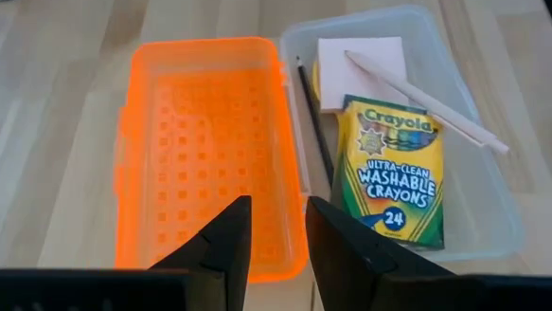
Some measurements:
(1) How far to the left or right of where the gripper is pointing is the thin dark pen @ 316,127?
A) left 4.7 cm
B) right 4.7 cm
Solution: B
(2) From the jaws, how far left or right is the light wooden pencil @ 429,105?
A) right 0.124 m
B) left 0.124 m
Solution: A
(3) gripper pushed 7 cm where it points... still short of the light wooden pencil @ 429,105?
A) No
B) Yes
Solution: B
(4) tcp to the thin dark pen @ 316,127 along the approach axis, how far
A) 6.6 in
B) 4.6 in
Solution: A
